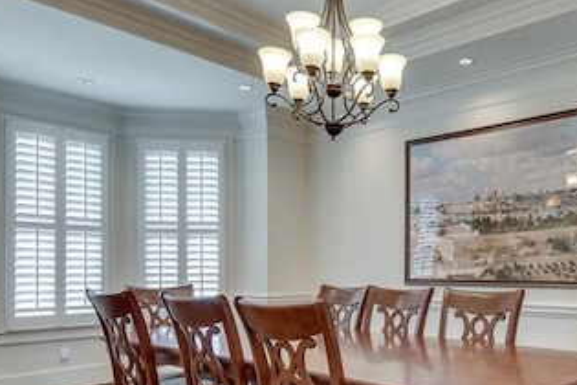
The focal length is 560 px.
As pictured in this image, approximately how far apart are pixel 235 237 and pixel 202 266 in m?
0.44

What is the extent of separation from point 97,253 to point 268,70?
3488mm

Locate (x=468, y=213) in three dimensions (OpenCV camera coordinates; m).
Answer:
(1.45, 0.17, 4.37)

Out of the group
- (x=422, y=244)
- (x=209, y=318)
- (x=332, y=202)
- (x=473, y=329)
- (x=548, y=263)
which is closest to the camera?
(x=209, y=318)

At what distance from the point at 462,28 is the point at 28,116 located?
3785 mm

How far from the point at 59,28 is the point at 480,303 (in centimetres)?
317

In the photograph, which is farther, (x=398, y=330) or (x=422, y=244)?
(x=422, y=244)

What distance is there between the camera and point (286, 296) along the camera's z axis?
5.61 meters

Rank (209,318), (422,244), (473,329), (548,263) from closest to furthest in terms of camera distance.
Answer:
(209,318) → (473,329) → (548,263) → (422,244)

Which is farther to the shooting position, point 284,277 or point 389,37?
point 284,277

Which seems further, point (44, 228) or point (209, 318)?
point (44, 228)

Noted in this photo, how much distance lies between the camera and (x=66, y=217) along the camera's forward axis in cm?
554

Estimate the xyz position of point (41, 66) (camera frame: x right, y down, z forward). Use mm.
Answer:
(-1839, -917, 4878)

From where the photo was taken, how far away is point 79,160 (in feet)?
18.7

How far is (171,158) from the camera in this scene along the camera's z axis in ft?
19.6

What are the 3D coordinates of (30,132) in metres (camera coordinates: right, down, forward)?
(-2.19, -0.47, 5.47)

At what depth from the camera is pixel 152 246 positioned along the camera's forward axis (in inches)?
230

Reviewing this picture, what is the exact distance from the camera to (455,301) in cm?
301

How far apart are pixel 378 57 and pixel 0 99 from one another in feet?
12.5

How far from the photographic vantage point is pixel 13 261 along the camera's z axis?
5253mm

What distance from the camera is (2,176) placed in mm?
5282

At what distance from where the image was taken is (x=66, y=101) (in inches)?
222

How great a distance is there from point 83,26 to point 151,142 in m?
2.05
